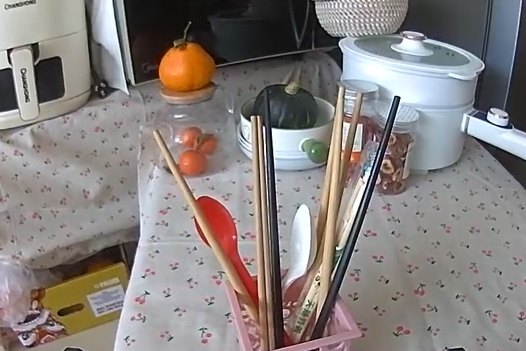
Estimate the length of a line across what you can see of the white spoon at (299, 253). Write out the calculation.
Physical span ≈ 5.7 cm
Edge pixels: (295, 280), (308, 205)
Span in the image = √((308 - 295)² + (280 - 205)²) = 76 px
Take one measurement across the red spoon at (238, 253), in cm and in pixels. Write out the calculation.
Physical span ≈ 7.7 cm
Edge pixels: (207, 196), (257, 288)
Span in the image = √((257 - 207)² + (288 - 196)²) = 105 px
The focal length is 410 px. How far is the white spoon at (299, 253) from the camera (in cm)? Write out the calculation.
Distance = focal length · physical span / span in the image = 410 · 5.7 / 76 = 30.8 cm
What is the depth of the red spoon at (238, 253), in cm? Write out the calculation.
Distance = focal length · physical span / span in the image = 410 · 7.7 / 105 = 30.1 cm
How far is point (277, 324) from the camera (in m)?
0.301
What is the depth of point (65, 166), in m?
0.649
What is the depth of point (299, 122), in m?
0.594
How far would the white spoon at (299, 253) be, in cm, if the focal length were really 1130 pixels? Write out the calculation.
Distance = focal length · physical span / span in the image = 1130 · 5.7 / 76 = 84.8 cm
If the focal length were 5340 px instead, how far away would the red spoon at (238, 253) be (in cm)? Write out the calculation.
Distance = focal length · physical span / span in the image = 5340 · 7.7 / 105 = 391.6 cm
